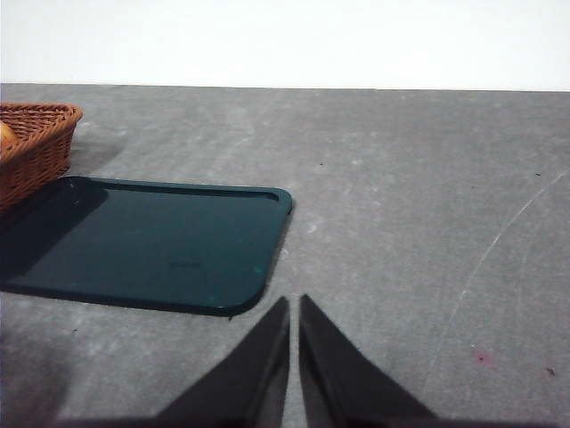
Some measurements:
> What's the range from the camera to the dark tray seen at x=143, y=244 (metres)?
0.343 m
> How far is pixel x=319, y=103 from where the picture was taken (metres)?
0.639 m
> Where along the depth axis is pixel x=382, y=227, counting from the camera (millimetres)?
355 mm
